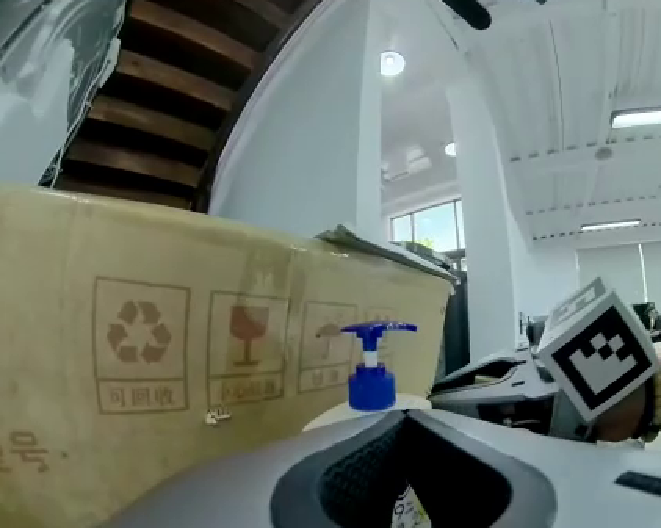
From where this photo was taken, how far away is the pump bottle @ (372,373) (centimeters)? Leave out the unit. 13.5
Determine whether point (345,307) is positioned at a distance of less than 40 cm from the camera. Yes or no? yes
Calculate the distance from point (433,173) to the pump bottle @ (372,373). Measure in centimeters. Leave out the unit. 392.0
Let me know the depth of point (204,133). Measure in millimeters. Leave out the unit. 1407
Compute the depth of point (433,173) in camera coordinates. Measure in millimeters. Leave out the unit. 3409
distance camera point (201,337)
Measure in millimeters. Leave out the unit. 131
